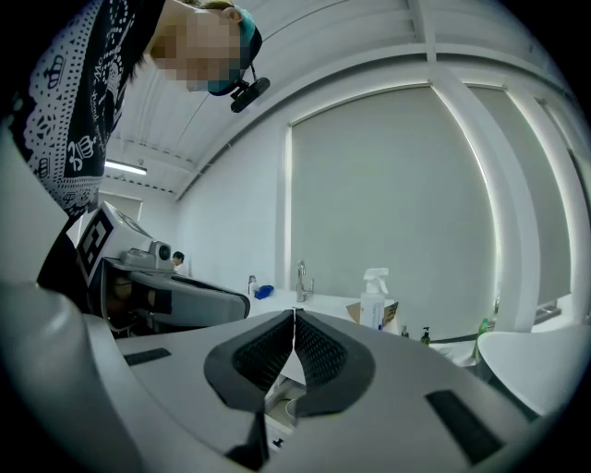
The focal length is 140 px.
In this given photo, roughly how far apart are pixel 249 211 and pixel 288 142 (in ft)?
2.852

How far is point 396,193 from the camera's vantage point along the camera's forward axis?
0.787 metres

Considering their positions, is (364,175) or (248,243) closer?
(364,175)

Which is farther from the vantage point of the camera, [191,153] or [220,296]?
[191,153]

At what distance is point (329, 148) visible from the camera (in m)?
1.091

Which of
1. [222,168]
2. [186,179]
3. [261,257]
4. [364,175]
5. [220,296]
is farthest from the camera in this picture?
[186,179]

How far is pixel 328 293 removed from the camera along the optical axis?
0.972m

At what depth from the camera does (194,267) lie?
2.000 metres

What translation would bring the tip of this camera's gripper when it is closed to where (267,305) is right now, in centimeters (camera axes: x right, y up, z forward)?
(-16.8, -35.2, 71.1)

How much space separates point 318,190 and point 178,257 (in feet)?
8.529

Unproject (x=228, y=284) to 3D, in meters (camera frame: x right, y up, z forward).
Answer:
(-0.707, -0.459, 1.358)

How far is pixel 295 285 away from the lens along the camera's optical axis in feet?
3.680

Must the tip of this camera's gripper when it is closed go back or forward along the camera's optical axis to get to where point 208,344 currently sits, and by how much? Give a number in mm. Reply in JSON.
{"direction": "back", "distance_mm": 56}

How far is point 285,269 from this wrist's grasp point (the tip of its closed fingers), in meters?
1.050

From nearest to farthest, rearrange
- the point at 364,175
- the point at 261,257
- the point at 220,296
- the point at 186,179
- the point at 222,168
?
the point at 220,296
the point at 364,175
the point at 261,257
the point at 222,168
the point at 186,179

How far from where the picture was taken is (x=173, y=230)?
10.610ft

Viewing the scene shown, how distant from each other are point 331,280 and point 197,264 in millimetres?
2066

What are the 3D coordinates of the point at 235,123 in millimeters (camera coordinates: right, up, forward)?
(-879, 1723, 1578)

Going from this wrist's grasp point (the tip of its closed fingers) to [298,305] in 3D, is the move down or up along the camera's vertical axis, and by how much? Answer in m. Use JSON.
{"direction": "down", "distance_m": 0.326}

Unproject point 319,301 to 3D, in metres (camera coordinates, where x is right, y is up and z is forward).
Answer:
(0.140, -0.356, 0.768)

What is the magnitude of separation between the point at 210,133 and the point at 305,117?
1.572m

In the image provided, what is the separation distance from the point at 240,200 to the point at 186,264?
1.929 m

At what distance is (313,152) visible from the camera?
1.175m

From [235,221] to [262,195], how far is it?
43.6 centimetres

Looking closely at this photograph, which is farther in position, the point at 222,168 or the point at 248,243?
the point at 222,168

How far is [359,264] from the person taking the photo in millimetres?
883

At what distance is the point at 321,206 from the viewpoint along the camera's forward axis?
1.078m
